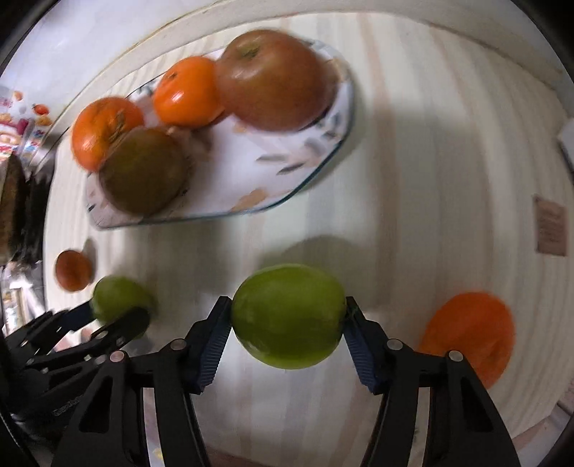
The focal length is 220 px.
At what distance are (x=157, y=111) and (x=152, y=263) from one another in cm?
11.7

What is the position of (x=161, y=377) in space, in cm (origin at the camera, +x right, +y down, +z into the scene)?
(-4.0, 4.3, 5.4)

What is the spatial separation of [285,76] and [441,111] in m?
0.12

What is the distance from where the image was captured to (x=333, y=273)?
123 mm

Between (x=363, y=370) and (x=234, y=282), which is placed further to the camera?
(x=234, y=282)

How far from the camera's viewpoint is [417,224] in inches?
4.40

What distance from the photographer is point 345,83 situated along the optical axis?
0.325 ft

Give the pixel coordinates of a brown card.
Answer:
(551, 230)

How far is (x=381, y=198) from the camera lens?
0.386 feet

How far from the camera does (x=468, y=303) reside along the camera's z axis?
0.09m

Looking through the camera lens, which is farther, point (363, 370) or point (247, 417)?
point (247, 417)

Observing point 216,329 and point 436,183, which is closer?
point 216,329

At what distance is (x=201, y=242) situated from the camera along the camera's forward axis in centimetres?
14.6

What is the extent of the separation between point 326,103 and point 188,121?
8.8 centimetres

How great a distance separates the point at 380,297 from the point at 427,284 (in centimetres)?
3.0

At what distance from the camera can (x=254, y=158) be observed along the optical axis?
131 mm

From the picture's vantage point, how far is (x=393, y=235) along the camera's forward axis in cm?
11.5

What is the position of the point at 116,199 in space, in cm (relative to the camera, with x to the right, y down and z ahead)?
(-10.0, -2.6, 10.2)
